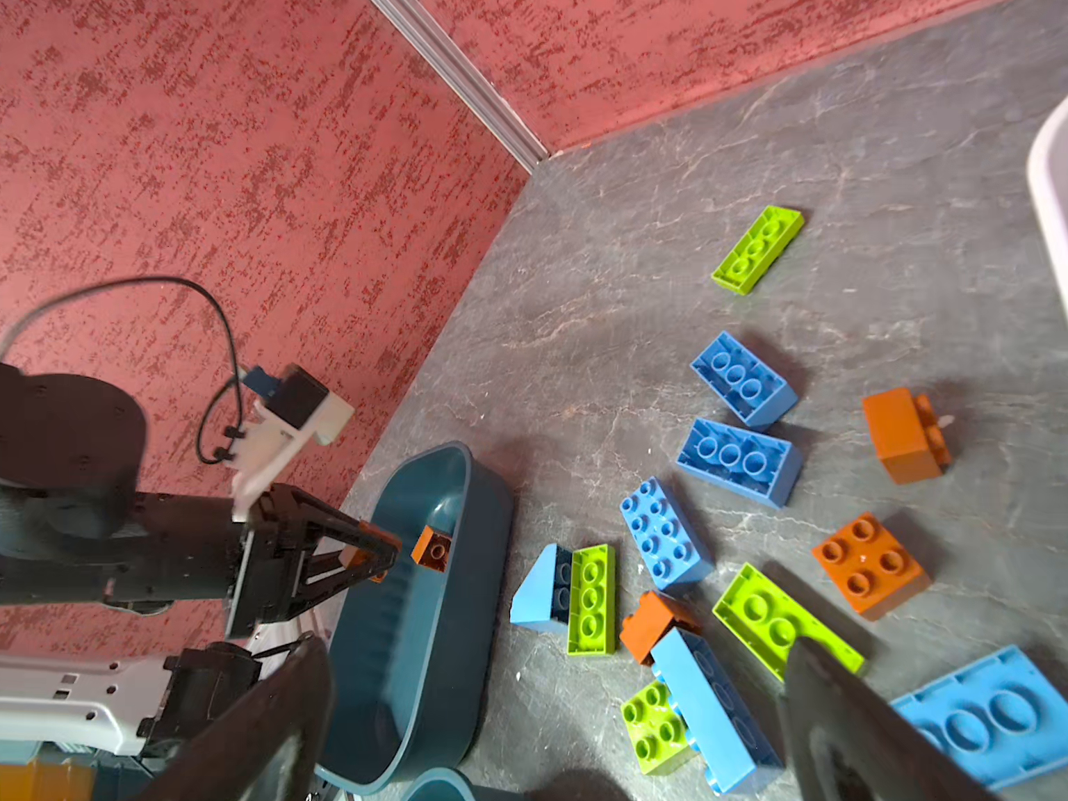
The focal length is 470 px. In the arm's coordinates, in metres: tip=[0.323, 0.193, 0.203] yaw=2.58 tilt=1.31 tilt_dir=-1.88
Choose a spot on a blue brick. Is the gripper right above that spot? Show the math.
Blue brick: pixel (727, 737)
Going straight down, the gripper lands at: (849, 767)
Gap right in the picture ≈ -0.037 m
Gap up in the picture ≈ 0.011 m
Picture right, in the arm's axes = (cos(yaw), sin(yaw)) = (cos(2.58), sin(2.58)) = (-0.846, 0.533)
Picture up, in the arm's axes = (-sin(yaw), cos(yaw)) = (-0.533, -0.846)
Move = gap right * picture right + gap up * picture up = -0.037 * (-0.846, 0.533) + 0.011 * (-0.533, -0.846) = (0.025, -0.029) m
New position = tip + move = (0.323, 0.193) + (0.025, -0.029) = (0.348, 0.164) m
Length of the move = sqrt(0.025^2 + (-0.029)^2) = 0.038 m
Lined up (within 0.02 m)? 0.038 >= 0.02, so no
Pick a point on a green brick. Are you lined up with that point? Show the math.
Green brick: pixel (754, 253)
Going straight down, the gripper lands at: (849, 767)
Gap right in the picture ≈ 0.060 m (measured in the arm's xy plane; from this camera angle, the point appears left of the landing spot)
Gap up in the picture ≈ 0.281 m
Picture right, in the arm's axes = (cos(yaw), sin(yaw)) = (cos(2.58), sin(2.58)) = (-0.846, 0.533)
Picture up, in the arm's axes = (-sin(yaw), cos(yaw)) = (-0.533, -0.846)
Move = gap right * picture right + gap up * picture up = 0.060 * (-0.846, 0.533) + 0.281 * (-0.533, -0.846) = (-0.201, -0.206) m
New position = tip + move = (0.323, 0.193) + (-0.201, -0.206) = (0.122, -0.013) m
Length of the move = sqrt((-0.201)^2 + (-0.206)^2) = 0.288 m
Lined up (within 0.02 m)? 0.288 >= 0.02, so no
